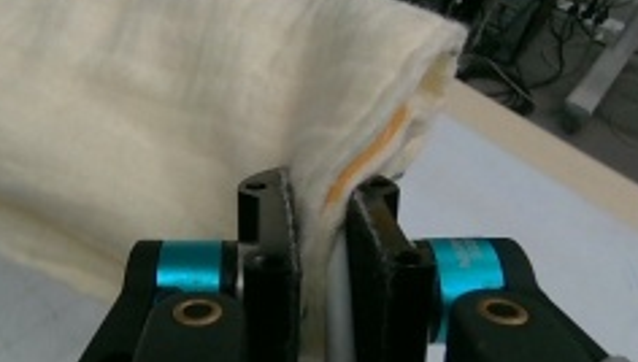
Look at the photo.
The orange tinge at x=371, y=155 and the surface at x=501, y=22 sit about 1.70 m from each other.
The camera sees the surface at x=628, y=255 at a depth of 0.36 m.
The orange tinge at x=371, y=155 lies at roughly 0.10 m from the camera.
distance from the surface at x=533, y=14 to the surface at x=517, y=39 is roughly 0.07 m
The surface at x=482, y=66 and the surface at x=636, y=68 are 0.51 m apart.
